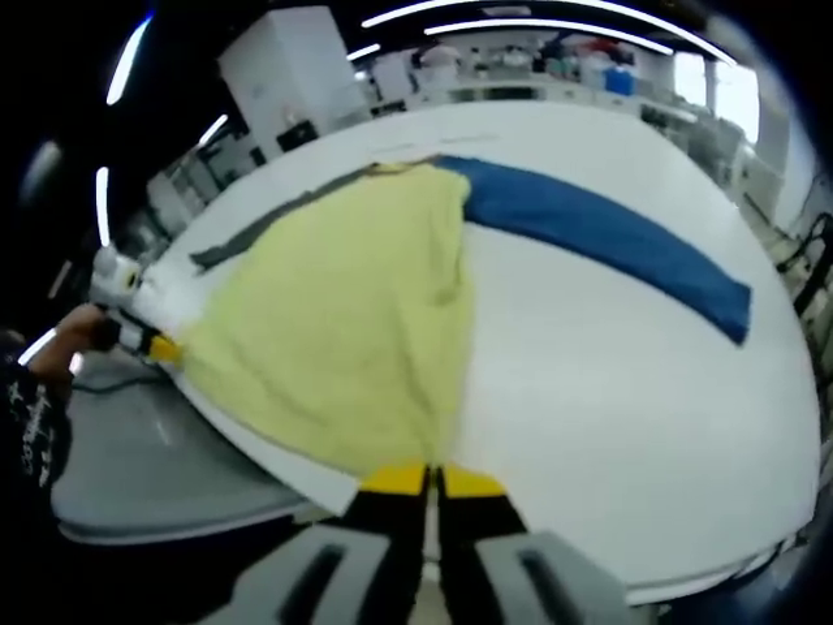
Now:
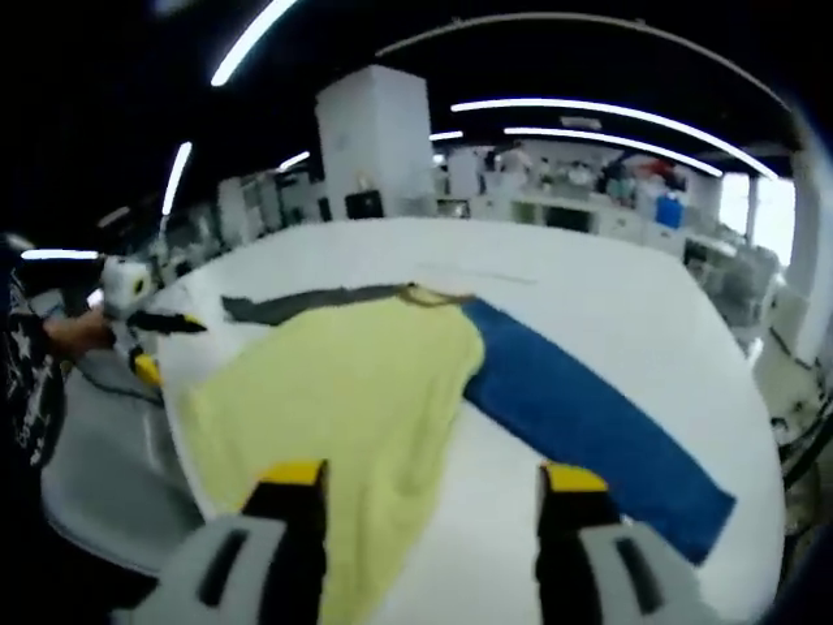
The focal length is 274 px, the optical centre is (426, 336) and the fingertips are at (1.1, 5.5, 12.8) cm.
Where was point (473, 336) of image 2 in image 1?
[453, 178]
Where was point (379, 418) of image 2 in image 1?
[387, 261]
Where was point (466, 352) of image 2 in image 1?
[452, 189]
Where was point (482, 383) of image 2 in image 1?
[477, 205]
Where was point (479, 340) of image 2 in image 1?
[461, 178]
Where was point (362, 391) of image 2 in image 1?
[361, 249]
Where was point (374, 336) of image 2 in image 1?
[354, 209]
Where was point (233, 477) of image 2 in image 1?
[252, 384]
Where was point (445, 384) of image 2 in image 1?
[442, 216]
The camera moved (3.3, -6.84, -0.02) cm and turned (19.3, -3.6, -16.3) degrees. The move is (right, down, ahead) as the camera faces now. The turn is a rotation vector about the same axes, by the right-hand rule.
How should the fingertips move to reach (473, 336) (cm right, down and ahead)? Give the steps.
Same point in image 1: (453, 178)
Lens distortion: too large to triangulate
Depth by eye: about 33.2 cm
Right of the camera = (x - centre x) * depth / focal length = (473 - 426) * 33.2 / 274 = 5.7 cm
Down from the camera = (y - centre y) * depth / focal length = (336 - 336) * 33.2 / 274 = 0.0 cm
Offset = (right, down, depth) - fingertips = (5.7, 0.0, 33.2) - (1.1, 5.5, 12.8) = (4.6, -5.5, 20.4) cm
Is that point where the fingertips would close? no
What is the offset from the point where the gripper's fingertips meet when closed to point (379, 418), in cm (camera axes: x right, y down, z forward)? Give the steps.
Same point in image 1: (387, 261)
Lens distortion: too large to triangulate
Depth by eye: about 24.4 cm
Right of the camera: about -4.4 cm
Down from the camera: about 7.6 cm
Offset = (right, down, depth) - fingertips = (-4.4, 7.6, 24.4) - (1.1, 5.5, 12.8) = (-5.5, 2.1, 11.6) cm
Is that point where the fingertips would close? no
